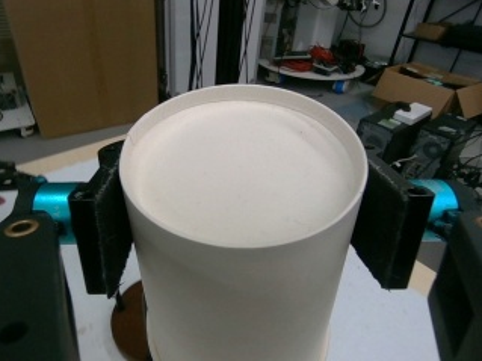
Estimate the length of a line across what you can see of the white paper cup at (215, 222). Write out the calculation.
Physical size ≈ 4.9 cm
Endpoints: (132, 222), (354, 222)
Size in pixels = 354 - 132 = 222 px
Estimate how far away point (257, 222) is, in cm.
7.1
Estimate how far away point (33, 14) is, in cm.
159.7
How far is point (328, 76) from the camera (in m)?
2.800
